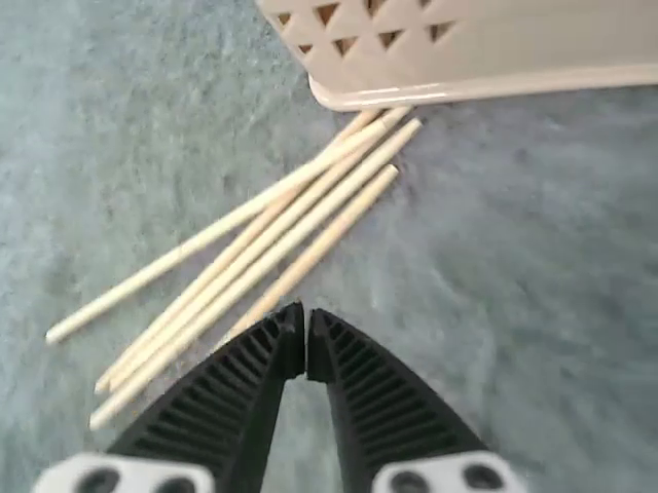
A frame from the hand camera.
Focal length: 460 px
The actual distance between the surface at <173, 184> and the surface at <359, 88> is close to 4 inches.
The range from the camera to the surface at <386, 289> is 7 inches.
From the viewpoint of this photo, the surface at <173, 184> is 9 inches away.
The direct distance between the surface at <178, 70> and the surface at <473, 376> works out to 8 inches.
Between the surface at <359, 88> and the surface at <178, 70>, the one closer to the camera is the surface at <359, 88>.
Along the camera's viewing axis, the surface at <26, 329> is 10 inches out.
